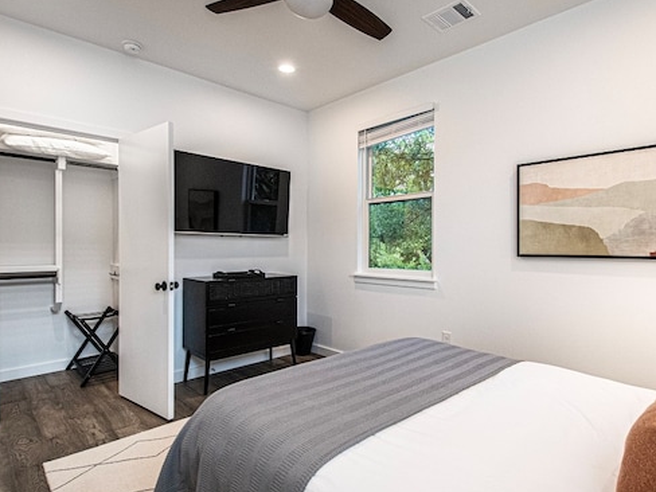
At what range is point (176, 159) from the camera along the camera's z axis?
349 cm

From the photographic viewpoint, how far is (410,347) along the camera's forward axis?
2253 millimetres

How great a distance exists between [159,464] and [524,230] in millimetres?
2728

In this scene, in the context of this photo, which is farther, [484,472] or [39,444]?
[39,444]

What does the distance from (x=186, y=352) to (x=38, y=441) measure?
1254mm

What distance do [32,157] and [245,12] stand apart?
266cm

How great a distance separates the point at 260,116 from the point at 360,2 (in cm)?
191

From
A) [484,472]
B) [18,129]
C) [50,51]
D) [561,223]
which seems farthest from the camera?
[18,129]

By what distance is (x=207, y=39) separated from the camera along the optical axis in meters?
3.09

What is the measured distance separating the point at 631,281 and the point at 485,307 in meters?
0.96

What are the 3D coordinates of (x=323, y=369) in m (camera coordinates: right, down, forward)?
(-0.02, 0.59, 1.88)

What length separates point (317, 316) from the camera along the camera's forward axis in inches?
176

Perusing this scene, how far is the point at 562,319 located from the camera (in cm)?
254

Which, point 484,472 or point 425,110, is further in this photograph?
point 425,110

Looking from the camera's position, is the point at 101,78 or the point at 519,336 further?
the point at 101,78

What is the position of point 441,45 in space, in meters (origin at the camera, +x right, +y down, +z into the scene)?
(0.88, -1.54, 3.04)

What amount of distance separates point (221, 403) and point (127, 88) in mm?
2908

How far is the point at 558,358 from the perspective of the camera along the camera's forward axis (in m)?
2.56

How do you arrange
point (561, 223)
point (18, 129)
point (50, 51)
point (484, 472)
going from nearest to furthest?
point (484, 472) < point (561, 223) < point (50, 51) < point (18, 129)

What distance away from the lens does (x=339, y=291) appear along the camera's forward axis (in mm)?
4212

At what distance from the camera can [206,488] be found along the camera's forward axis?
1401 millimetres

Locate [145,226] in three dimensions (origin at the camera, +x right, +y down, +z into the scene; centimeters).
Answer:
(-135, -14, 308)

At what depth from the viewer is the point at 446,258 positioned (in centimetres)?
324
